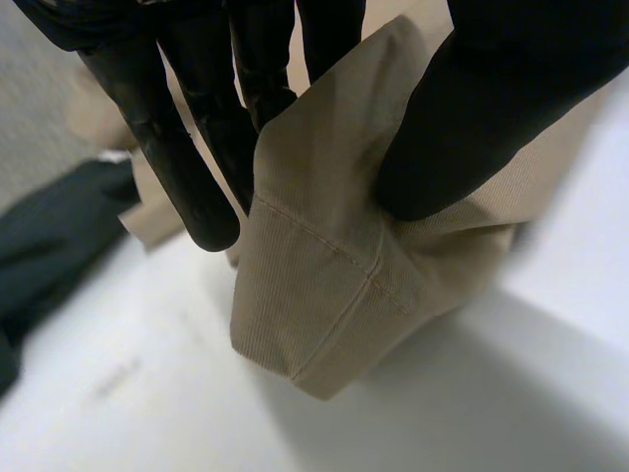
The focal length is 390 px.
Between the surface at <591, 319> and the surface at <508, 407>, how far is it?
3.9cm
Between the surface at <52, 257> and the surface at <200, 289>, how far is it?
12.2cm
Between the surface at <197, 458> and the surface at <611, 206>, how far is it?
17.7cm
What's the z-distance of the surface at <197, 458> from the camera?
14.2cm
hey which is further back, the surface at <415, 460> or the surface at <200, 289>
the surface at <200, 289>
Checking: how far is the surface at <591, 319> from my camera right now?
11.8cm
